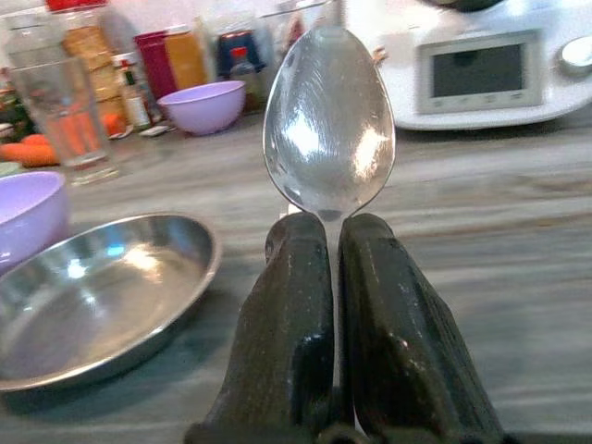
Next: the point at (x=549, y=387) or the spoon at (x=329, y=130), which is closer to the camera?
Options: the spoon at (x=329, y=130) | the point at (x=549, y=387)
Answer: the spoon at (x=329, y=130)
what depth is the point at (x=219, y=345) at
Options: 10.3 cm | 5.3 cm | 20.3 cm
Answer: 20.3 cm
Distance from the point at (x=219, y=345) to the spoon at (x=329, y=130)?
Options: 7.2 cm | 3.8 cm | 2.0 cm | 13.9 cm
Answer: 13.9 cm
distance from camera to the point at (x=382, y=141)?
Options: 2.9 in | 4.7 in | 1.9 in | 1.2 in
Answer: 4.7 in
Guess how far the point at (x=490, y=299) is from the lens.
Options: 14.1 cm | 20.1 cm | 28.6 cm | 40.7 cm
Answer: 20.1 cm
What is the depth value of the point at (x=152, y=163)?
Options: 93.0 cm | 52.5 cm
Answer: 52.5 cm
